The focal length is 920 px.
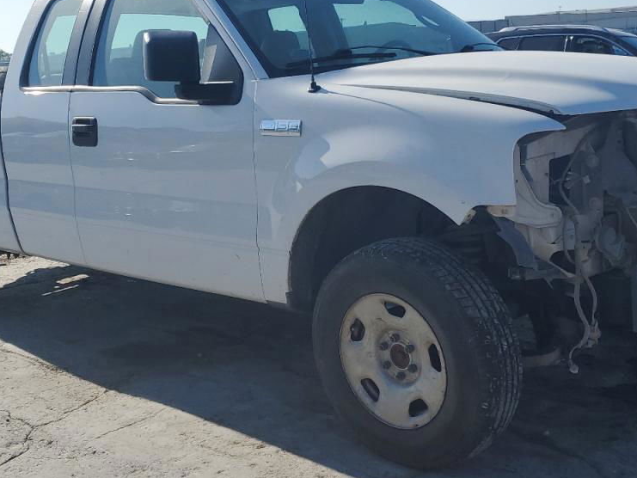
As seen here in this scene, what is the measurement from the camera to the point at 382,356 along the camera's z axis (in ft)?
12.1

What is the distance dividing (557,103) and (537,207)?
0.38 meters

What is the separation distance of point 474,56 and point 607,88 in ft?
2.92

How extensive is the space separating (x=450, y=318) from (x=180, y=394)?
75.1 inches

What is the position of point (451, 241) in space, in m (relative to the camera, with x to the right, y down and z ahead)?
(0.57, 0.01, 3.87)

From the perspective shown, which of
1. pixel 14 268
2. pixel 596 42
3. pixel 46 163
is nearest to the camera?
pixel 46 163

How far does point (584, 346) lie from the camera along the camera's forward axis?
3652 mm

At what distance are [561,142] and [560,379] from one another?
1572 mm

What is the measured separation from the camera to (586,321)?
11.8 ft

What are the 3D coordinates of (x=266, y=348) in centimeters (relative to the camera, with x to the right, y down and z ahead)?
(-30, 64, 539)

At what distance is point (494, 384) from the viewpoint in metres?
3.33

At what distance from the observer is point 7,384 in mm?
5074

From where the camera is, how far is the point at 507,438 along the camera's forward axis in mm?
3935

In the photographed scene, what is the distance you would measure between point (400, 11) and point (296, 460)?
8.21 ft

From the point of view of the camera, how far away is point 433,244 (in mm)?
3583

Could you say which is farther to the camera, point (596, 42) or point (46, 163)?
point (596, 42)

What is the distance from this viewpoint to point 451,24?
203 inches

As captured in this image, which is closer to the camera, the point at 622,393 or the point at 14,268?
the point at 622,393

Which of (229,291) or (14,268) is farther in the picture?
(14,268)

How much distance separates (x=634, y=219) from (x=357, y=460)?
1.52 m

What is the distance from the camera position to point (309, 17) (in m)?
4.54

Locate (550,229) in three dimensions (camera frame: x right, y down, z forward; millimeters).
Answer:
(866, -37, 3389)

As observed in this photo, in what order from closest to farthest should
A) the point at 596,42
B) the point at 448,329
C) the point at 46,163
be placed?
1. the point at 448,329
2. the point at 46,163
3. the point at 596,42
